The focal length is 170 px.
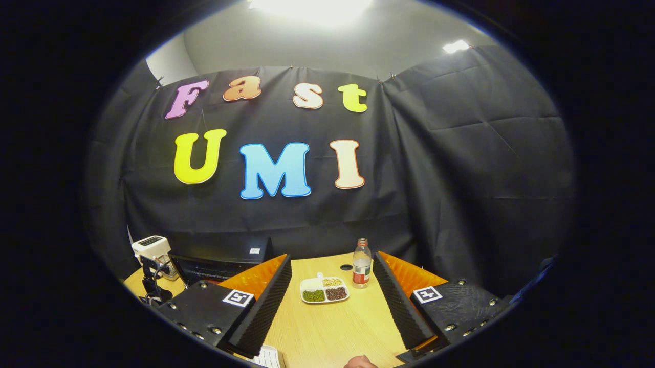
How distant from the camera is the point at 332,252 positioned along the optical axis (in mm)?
770

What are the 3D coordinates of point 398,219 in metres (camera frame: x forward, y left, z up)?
(0.890, -0.407, -0.212)

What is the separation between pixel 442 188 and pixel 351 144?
569mm

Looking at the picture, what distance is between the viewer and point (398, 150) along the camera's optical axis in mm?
942

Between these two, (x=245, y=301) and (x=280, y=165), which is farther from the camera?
(x=280, y=165)

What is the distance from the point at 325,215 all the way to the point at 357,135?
531 mm

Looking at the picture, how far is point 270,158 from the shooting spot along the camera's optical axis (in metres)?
0.739

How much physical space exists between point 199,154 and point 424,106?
1.306 meters

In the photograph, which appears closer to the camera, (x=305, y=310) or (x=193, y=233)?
(x=305, y=310)

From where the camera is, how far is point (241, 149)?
2.287 ft

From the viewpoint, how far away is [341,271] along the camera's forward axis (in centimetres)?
57.9

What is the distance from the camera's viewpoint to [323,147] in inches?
32.07

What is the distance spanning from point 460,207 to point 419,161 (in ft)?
1.219

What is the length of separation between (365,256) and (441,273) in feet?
2.023

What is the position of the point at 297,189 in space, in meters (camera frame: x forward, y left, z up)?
(0.760, 0.150, -0.009)

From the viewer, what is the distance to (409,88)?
84.3 centimetres

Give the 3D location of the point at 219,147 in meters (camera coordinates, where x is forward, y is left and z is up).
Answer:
(0.669, 0.550, 0.229)

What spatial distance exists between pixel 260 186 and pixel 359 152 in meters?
0.556

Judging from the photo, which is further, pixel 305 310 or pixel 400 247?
pixel 400 247

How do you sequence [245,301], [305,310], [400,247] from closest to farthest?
[245,301], [305,310], [400,247]

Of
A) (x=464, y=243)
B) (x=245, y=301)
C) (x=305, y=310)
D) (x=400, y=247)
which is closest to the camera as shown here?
(x=245, y=301)

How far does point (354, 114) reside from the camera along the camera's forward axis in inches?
35.36

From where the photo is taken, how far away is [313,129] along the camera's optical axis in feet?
2.655
